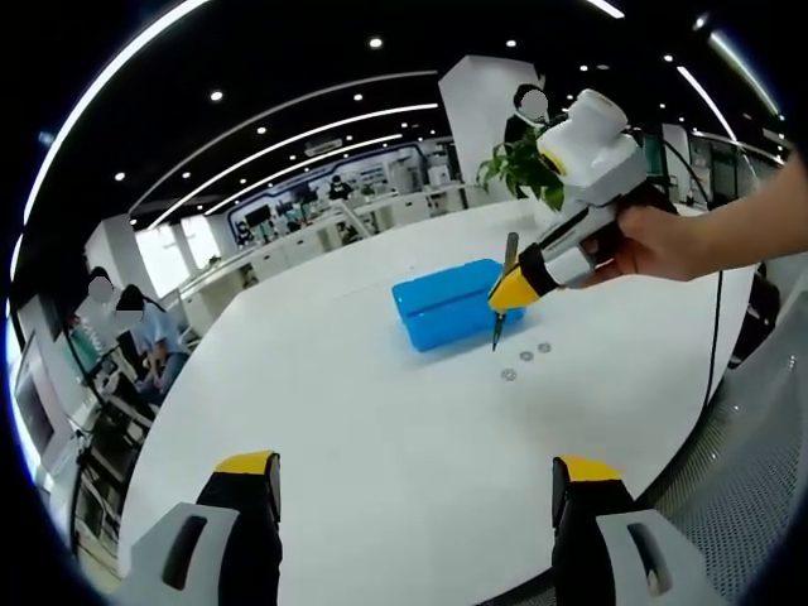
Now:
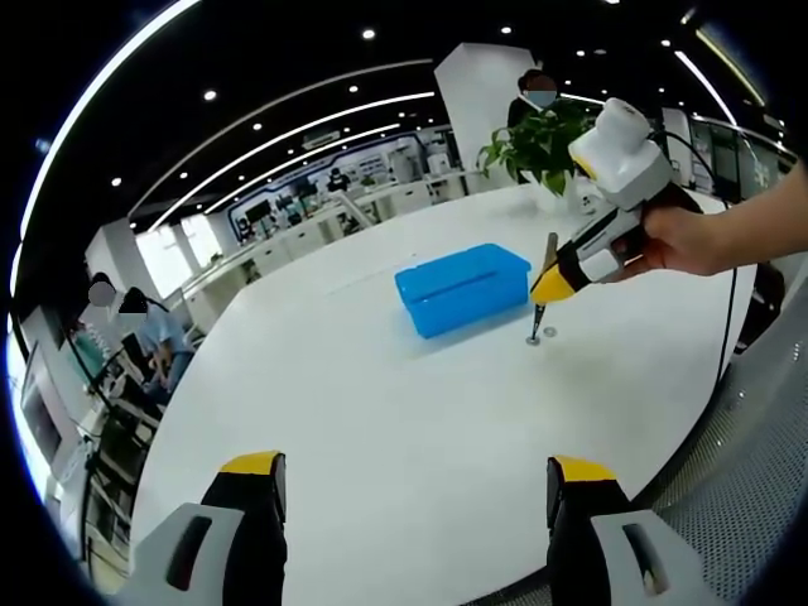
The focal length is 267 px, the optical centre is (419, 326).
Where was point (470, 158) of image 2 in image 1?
[470, 171]
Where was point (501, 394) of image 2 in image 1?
[494, 408]
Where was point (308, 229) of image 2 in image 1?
[307, 236]
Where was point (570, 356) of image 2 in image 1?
[562, 372]
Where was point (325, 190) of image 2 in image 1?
[325, 197]
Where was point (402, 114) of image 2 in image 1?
[404, 124]
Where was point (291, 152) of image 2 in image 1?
[293, 157]
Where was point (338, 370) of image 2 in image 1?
[334, 380]
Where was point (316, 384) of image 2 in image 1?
[311, 392]
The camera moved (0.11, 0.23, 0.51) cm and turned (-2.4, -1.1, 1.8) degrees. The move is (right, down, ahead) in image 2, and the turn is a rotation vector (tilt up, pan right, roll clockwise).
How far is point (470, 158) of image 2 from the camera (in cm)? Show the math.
Same point in image 1: (470, 171)
Lens distortion: too large to triangulate
Depth by eye ≈ 285.1 cm
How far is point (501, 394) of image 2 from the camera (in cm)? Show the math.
Same point in image 1: (494, 408)
Lens distortion: small
With the camera's turn undone = (494, 408) rotated by (2.4, 1.1, -1.8) degrees = (501, 394)
Disparity in x = 501 − 501 = 0 px, too small to triangulate
Depth by eye ≈ 23.7 cm
